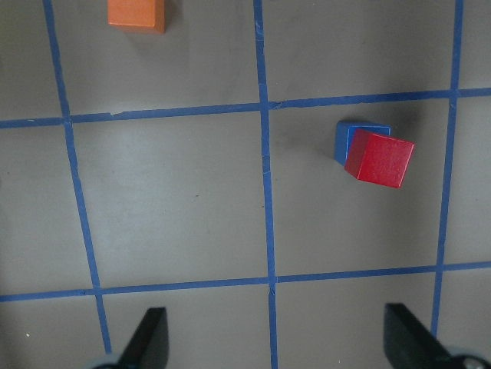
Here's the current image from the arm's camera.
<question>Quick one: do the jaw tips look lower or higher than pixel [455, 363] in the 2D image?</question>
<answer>higher</answer>
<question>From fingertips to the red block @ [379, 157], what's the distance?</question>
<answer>approximately 25.3 centimetres</answer>
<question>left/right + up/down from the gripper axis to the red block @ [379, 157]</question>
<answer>12.2 centimetres to the right, then 6.2 centimetres up</answer>
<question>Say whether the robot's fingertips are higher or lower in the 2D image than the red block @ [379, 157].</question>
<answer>lower</answer>
